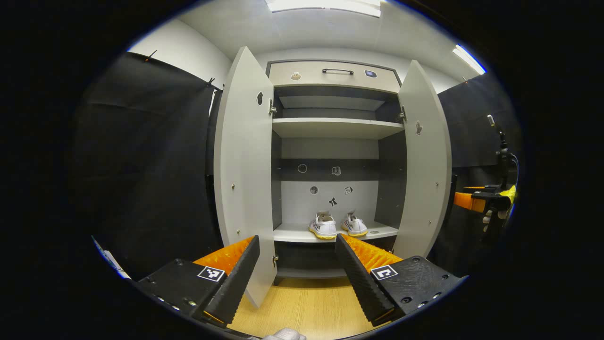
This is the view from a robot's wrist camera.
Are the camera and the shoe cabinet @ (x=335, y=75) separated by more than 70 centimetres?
no
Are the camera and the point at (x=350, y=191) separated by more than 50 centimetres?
yes
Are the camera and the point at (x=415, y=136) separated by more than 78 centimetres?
no
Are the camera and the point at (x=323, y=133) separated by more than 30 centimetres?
yes
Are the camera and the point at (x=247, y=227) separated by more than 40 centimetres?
no
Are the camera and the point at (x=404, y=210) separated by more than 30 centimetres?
yes
